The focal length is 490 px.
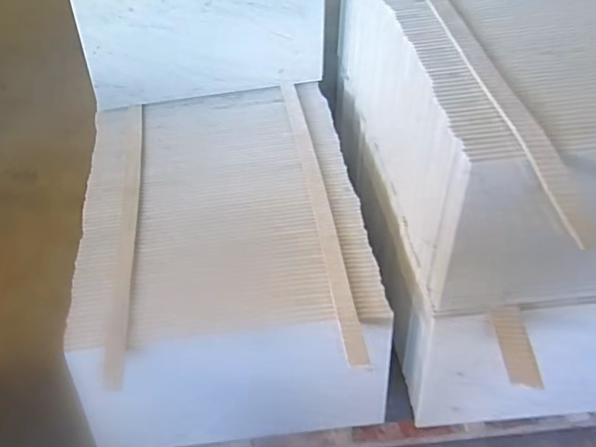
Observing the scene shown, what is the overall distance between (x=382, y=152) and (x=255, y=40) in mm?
413

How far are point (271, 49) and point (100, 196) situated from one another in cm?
55.7

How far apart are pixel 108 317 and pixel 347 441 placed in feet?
1.818

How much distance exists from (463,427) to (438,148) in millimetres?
618

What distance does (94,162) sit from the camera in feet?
3.649

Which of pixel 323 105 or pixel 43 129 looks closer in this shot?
pixel 323 105

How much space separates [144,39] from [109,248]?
0.525 metres

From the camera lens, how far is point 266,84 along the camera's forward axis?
1273mm

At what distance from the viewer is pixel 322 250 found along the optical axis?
1.009 meters

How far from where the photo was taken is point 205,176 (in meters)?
1.110

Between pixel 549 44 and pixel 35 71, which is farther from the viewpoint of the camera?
pixel 35 71

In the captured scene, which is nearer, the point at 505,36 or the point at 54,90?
the point at 505,36

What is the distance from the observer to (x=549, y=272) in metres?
0.924

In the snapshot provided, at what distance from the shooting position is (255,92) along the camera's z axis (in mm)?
1283

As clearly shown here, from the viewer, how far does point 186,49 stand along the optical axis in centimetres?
117.4

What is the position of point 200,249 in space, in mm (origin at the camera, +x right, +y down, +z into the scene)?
(-205, 53, 1005)

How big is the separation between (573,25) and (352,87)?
1.560 feet

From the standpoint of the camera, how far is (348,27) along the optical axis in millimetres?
1252

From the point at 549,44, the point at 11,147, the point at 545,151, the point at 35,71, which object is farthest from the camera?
the point at 35,71

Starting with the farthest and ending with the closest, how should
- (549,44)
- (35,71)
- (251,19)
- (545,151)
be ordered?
(35,71), (251,19), (549,44), (545,151)

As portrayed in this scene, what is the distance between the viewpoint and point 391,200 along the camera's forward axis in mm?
1118

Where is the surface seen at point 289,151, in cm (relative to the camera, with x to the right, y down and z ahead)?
(-2.5, -17.1, 116.2)

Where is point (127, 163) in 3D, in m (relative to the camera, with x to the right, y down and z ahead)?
(-0.403, -0.141, 1.101)
